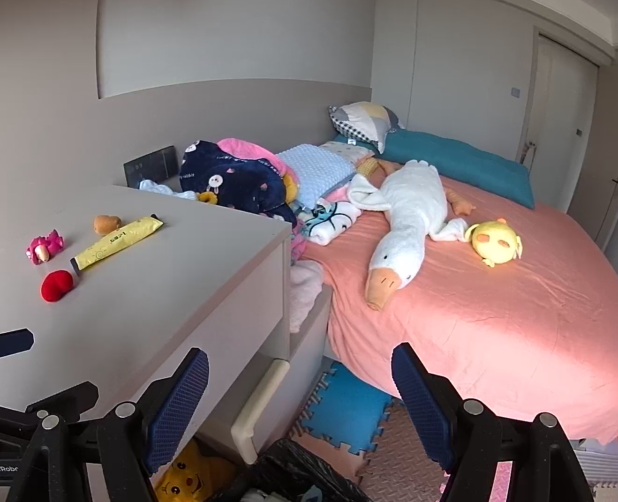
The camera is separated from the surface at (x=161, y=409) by 7 cm.
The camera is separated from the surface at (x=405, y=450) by 75 cm.
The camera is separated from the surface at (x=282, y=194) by 67 cm.
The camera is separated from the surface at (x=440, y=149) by 162 cm.
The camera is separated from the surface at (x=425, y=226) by 89 cm.
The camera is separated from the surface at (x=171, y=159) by 72 cm.
